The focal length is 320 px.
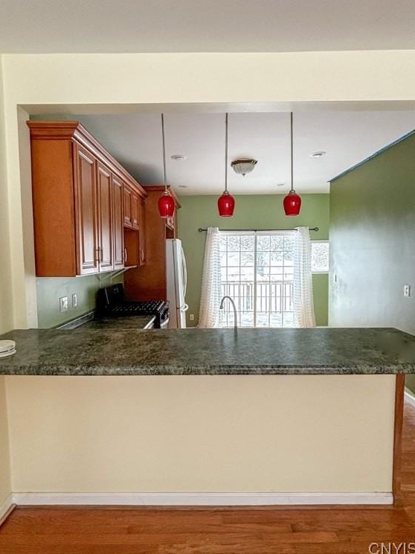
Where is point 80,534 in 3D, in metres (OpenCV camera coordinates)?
(-0.63, 1.27, 1.55)

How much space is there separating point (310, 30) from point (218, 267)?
4.13 meters

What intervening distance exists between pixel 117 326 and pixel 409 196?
2893 mm

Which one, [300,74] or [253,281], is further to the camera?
[253,281]

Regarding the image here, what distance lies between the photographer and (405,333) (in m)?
1.71

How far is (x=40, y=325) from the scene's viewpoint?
2.14 m

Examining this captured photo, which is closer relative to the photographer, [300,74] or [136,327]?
[300,74]

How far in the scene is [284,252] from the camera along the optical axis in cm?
567

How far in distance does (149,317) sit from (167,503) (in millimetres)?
1626

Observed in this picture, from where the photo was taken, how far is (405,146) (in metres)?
2.96

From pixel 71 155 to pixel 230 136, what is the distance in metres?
1.48

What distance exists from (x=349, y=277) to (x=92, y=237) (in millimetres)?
3290

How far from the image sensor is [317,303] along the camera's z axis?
18.7ft

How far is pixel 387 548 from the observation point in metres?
1.45

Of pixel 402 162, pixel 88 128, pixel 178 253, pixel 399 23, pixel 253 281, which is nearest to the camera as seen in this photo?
pixel 399 23

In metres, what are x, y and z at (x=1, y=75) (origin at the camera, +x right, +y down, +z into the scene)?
(-1.10, -1.07, 1.69)

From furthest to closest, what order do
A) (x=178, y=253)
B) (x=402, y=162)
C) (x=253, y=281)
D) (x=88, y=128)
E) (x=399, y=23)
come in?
(x=253, y=281)
(x=178, y=253)
(x=402, y=162)
(x=88, y=128)
(x=399, y=23)

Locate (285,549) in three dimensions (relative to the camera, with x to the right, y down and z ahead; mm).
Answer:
(364, 1261, 1455)

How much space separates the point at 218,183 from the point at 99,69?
301 centimetres

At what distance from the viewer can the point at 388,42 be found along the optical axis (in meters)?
1.61

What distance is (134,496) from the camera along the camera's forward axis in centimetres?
172

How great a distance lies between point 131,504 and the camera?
1.72m

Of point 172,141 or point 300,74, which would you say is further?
point 172,141
